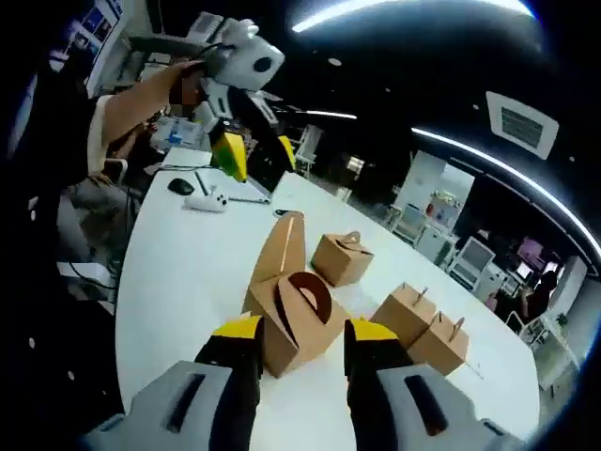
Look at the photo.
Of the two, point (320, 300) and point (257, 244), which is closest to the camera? point (320, 300)
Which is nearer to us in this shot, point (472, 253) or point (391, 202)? point (472, 253)
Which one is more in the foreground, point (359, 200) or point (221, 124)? point (221, 124)
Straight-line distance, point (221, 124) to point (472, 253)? 265.7 centimeters
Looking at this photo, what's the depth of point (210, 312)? 24.3 centimeters
